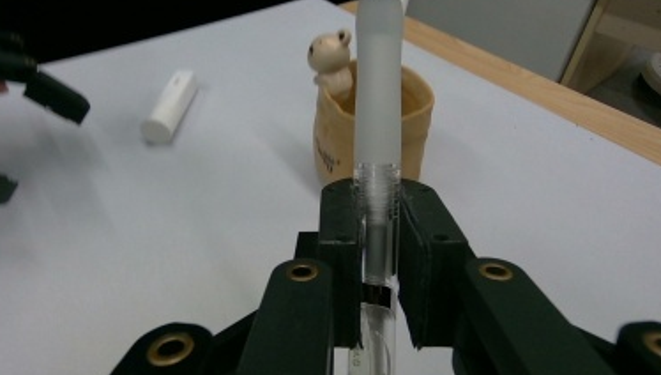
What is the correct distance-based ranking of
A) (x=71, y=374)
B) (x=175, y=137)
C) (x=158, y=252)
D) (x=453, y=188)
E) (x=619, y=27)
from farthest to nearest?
(x=619, y=27), (x=175, y=137), (x=453, y=188), (x=158, y=252), (x=71, y=374)

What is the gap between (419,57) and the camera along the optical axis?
1.420ft

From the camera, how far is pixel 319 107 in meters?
0.247

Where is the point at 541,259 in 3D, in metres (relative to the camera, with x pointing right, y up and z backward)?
(0.135, -0.046, -0.241)

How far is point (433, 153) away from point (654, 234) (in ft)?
0.526

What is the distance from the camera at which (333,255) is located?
0.243ft

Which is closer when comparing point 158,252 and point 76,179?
point 158,252

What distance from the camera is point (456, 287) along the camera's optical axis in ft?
0.237

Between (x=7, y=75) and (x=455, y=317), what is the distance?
32.6cm

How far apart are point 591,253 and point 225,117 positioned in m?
0.305

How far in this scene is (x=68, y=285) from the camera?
0.230 m

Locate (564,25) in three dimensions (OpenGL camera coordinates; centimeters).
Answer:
(77.1, 53.3, -123.1)

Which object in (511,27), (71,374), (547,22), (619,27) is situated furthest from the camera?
(511,27)

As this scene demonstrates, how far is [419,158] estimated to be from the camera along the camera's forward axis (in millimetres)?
254

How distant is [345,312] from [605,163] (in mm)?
321

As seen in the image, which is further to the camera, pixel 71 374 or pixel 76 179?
pixel 76 179

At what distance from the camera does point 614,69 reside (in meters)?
1.605

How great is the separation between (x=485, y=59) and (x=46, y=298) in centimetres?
49.1

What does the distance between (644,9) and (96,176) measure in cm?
143.5

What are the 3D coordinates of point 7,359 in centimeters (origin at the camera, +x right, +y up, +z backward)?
(-16.4, -8.8, -20.0)

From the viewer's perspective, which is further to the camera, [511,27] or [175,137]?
[511,27]

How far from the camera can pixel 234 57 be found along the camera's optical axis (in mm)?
434

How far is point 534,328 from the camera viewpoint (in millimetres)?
54
